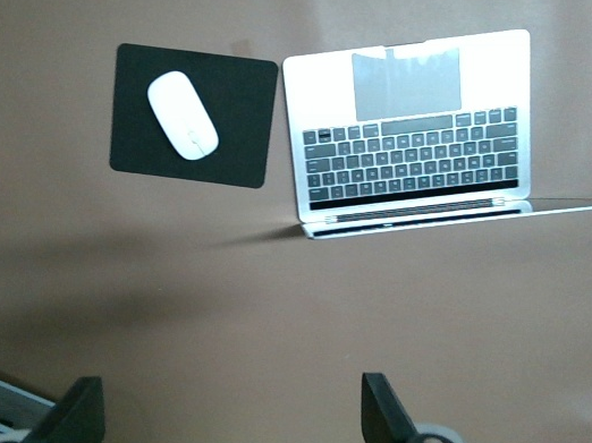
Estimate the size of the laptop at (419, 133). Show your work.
Actual size ≈ 30.3 cm
Edge pixels: (291, 149), (529, 121)
Size in the image = √((529 - 291)² + (149 - 121)²) = 240 px
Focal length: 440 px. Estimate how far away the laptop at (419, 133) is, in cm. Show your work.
Distance = focal length · actual size / size in the image = 440 · 30.3 / 240 = 55.5 cm
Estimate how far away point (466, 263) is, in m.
0.591
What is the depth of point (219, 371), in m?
0.628
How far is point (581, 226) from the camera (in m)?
0.579
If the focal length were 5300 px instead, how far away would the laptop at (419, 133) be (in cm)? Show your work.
Distance = focal length · actual size / size in the image = 5300 · 30.3 / 240 = 669.1 cm
